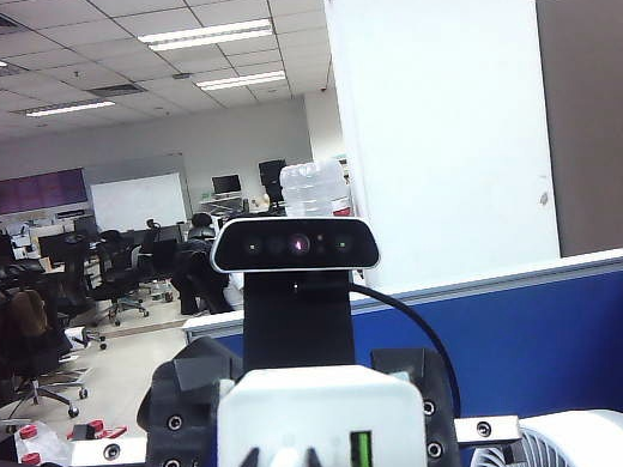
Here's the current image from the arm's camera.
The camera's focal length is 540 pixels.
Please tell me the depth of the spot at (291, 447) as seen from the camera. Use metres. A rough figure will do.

Depth: 0.1 m.

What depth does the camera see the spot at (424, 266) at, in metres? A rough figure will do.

That's 1.7 m.

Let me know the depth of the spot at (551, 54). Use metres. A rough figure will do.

About 1.7 m from the camera.

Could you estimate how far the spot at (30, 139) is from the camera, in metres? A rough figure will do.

Close to 5.4 m.

